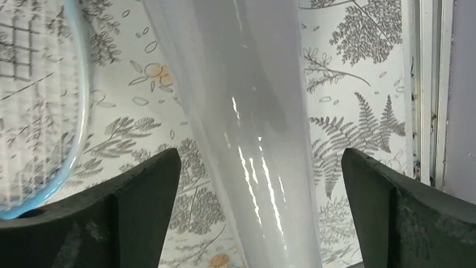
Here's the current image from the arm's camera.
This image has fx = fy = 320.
Question: Operator check: the racket left or right of TCP?
Answer: left

